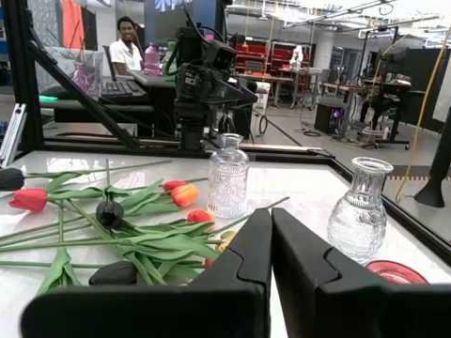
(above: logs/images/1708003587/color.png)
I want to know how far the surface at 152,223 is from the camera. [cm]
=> 43.8 centimeters
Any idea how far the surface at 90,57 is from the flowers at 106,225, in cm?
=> 113.4 centimeters
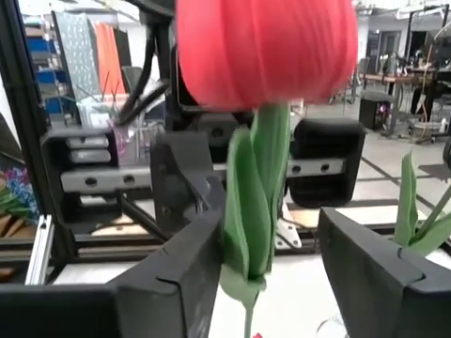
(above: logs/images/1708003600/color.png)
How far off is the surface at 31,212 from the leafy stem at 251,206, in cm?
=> 117.9 centimeters
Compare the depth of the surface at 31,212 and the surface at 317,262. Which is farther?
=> The surface at 31,212
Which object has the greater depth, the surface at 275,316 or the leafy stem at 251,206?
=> The surface at 275,316
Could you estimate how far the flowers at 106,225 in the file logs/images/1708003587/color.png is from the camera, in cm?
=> 40.6 centimeters
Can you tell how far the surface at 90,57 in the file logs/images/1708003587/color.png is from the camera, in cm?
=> 131.3 centimeters
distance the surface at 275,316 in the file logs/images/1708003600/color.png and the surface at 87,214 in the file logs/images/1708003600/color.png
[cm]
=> 36.3 centimeters
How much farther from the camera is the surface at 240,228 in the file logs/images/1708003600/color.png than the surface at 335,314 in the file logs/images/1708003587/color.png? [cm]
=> 4.2 centimeters
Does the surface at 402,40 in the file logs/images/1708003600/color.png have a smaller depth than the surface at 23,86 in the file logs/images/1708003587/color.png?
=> No
